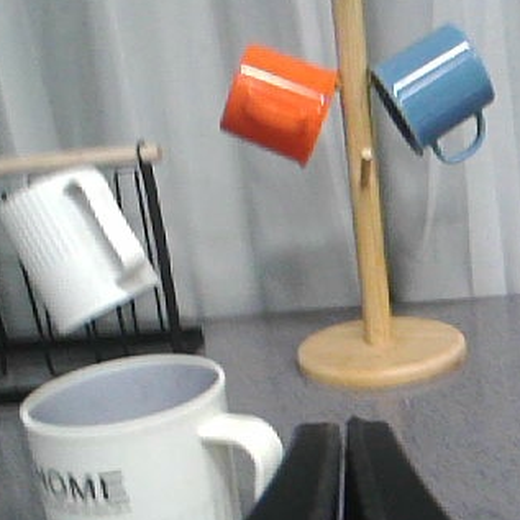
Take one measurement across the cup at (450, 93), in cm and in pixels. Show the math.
True size ≈ 7.1 cm
Opposite edges: (398, 125), (487, 72)
Size in pixels = sqrt((487 - 398)^2 + (125 - 72)^2) = 104 px
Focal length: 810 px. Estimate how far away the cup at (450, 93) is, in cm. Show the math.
Distance from the camera = focal length * true size / size in pixels = 810 * 7.1 / 104 = 55.3 cm
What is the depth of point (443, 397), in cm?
54.3
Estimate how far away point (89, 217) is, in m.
0.581
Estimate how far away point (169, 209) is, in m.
0.812
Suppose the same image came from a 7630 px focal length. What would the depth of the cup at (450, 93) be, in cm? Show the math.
Distance from the camera = focal length * true size / size in pixels = 7630 * 7.1 / 104 = 520.9 cm
